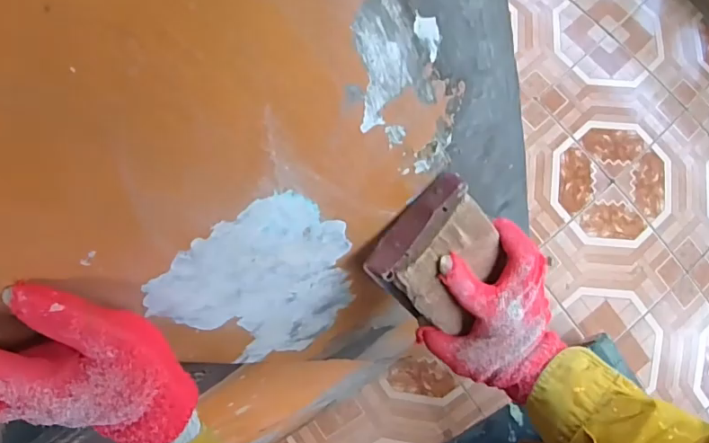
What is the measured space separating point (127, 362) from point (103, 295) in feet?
0.136

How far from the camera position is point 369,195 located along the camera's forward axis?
1.202 feet

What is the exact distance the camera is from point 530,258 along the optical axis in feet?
1.402

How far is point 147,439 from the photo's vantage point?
27.4cm

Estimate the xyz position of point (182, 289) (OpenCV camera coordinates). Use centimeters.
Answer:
(-9.8, 4.0, 30.6)

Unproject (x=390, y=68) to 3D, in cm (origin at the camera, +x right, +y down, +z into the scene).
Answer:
(1.9, -7.5, 26.7)

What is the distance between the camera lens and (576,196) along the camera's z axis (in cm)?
129.9

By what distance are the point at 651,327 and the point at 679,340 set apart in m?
0.088

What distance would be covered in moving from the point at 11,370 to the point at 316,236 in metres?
0.213

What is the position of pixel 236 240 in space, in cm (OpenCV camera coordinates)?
(-6.5, 1.1, 30.1)

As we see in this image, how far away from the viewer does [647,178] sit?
1254 millimetres

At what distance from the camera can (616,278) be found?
123.5 cm

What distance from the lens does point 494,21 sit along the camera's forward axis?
0.955ft

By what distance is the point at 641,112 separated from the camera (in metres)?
1.294

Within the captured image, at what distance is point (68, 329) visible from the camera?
0.216m

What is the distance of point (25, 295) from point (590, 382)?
406 mm
